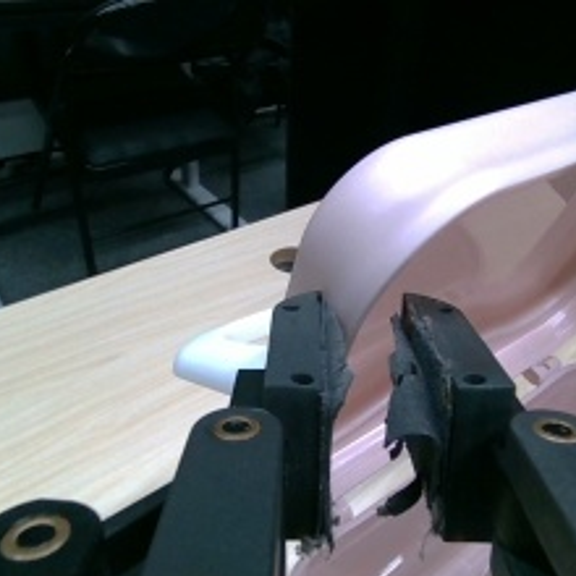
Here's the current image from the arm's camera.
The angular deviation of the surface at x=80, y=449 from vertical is 90°.
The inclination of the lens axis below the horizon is 36°.
